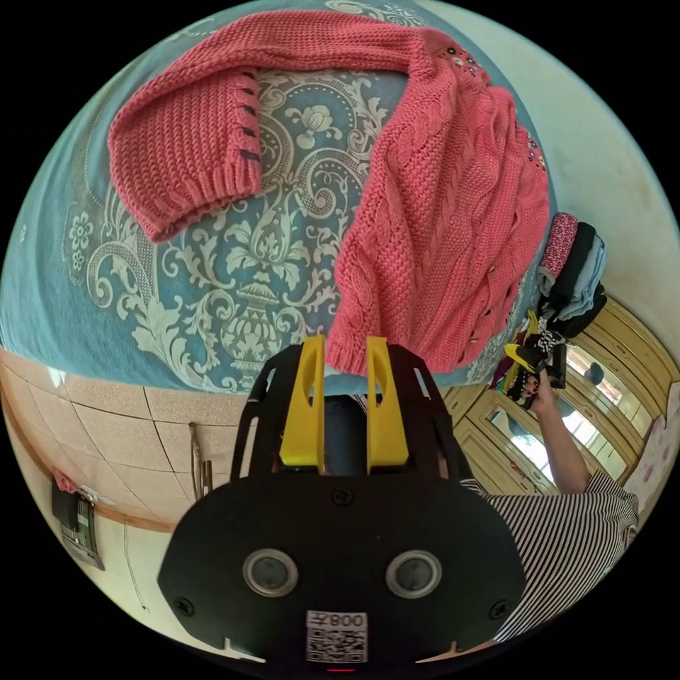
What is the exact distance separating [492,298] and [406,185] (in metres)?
0.27

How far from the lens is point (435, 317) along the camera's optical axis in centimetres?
29.3

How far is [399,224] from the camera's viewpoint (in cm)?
17.7

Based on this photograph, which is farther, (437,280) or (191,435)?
(191,435)

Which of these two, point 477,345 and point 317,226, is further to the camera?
point 477,345

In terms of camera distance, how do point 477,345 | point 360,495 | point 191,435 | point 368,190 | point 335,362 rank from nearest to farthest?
1. point 360,495
2. point 368,190
3. point 335,362
4. point 477,345
5. point 191,435

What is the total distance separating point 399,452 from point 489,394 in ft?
5.74

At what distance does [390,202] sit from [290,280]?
0.12m

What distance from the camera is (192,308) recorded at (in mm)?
153

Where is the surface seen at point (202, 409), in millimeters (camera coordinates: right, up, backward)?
(-672, -294, -779)

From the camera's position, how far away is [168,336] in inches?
5.94

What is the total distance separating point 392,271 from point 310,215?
103mm

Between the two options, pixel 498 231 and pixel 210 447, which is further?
pixel 210 447

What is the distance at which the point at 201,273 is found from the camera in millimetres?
145

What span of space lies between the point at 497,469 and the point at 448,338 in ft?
5.35

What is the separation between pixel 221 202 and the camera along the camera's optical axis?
0.380ft

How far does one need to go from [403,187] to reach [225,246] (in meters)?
0.19

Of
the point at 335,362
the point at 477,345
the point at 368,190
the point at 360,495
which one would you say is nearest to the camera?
the point at 360,495

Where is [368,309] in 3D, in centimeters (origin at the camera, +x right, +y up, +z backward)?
(2.7, 4.1, -21.1)

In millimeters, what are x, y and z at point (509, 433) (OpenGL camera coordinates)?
(1273, -659, -1121)

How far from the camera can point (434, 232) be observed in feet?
0.73

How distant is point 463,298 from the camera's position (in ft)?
0.96

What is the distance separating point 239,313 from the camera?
0.587 ft
